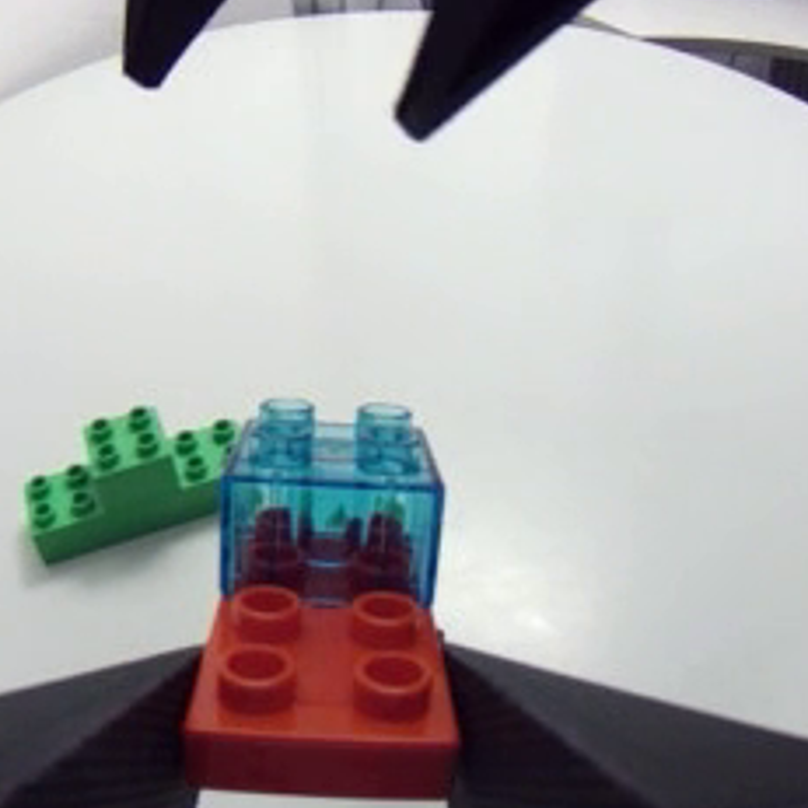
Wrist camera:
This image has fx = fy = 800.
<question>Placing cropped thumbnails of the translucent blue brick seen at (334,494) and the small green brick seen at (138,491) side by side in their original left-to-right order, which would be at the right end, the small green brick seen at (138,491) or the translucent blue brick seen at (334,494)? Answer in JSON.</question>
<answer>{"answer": "the translucent blue brick"}</answer>
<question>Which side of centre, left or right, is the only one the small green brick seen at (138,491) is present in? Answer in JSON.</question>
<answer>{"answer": "left"}</answer>
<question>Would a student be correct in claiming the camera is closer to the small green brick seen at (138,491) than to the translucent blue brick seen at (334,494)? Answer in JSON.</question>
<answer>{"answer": "no"}</answer>
